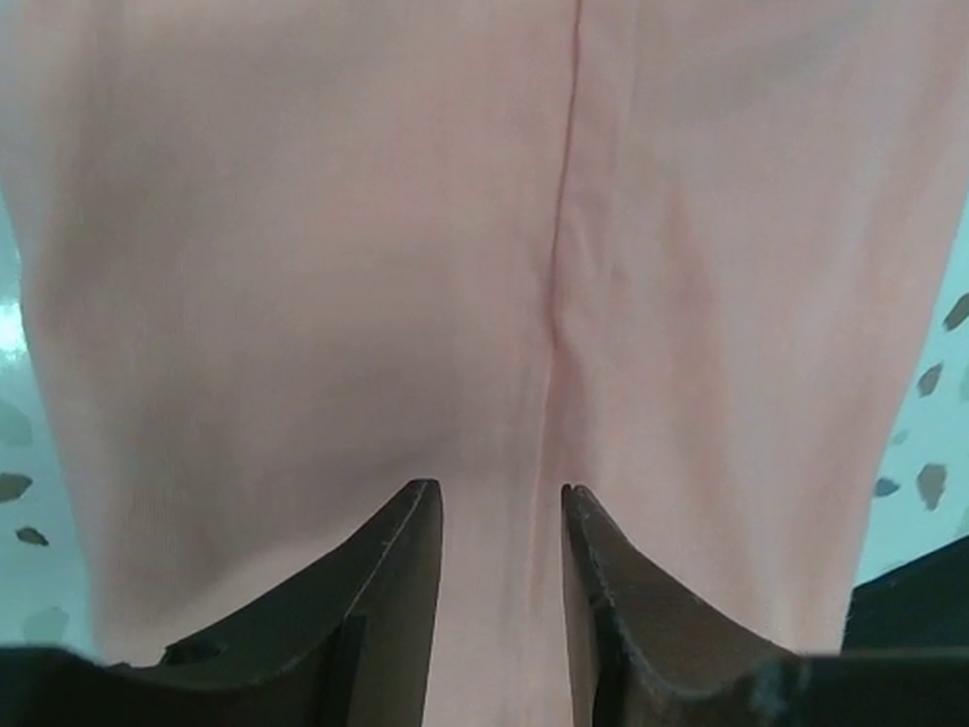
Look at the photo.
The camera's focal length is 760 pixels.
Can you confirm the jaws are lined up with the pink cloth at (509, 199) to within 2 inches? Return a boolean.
True
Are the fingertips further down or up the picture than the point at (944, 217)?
The fingertips are further down in the picture.
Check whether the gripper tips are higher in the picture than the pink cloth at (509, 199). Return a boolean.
False.
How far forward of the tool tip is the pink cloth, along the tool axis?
It's 2 inches.
